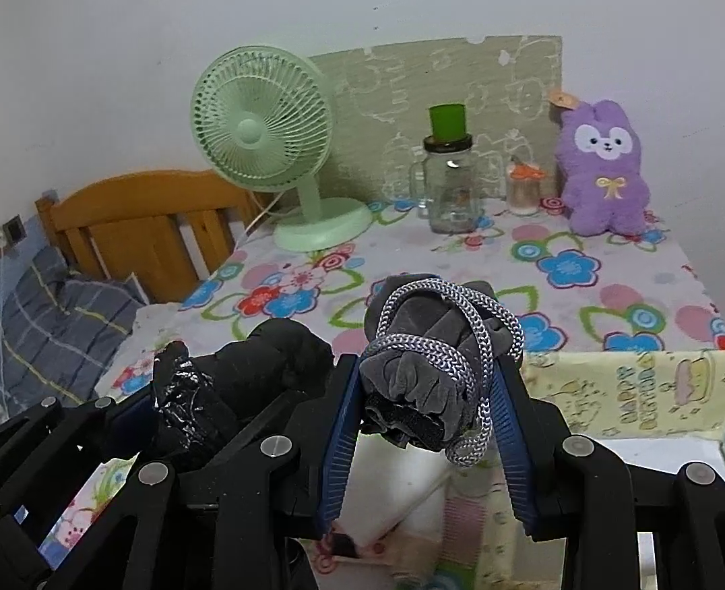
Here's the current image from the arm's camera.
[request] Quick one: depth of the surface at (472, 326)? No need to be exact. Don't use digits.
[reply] Twelve centimetres.
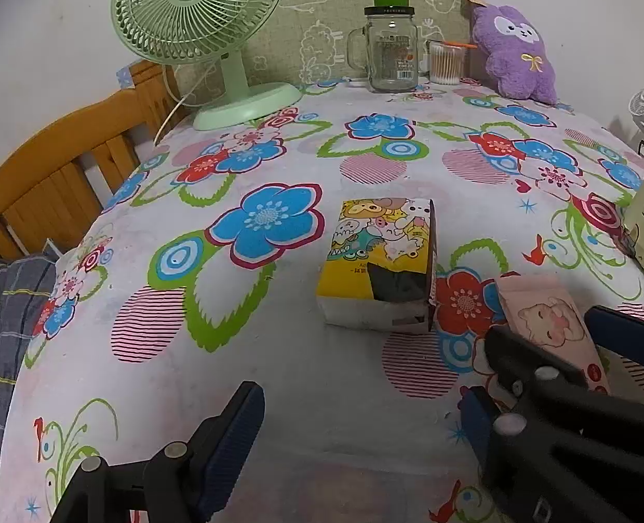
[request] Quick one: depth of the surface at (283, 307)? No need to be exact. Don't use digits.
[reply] Sixteen centimetres.
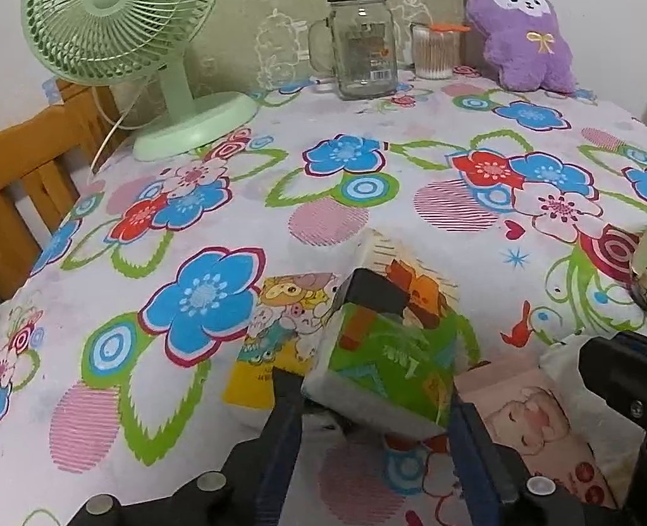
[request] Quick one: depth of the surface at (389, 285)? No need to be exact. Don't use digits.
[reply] Fifteen centimetres.
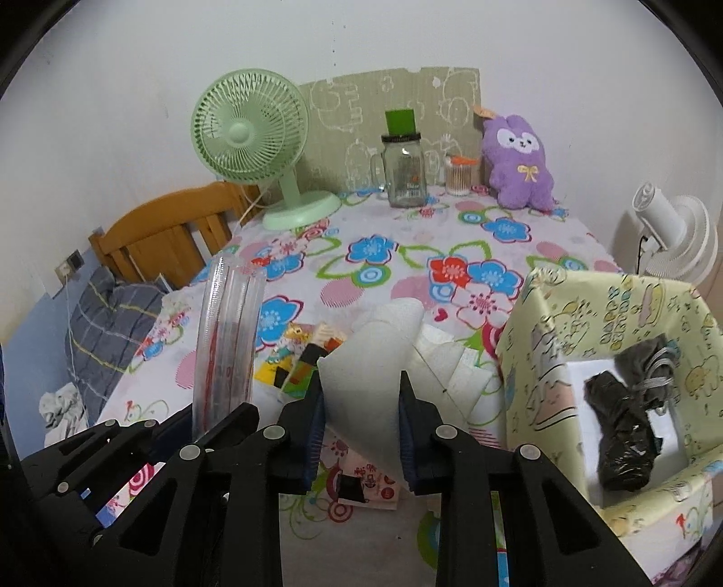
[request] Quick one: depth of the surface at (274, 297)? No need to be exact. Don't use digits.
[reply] Thirty-five centimetres.
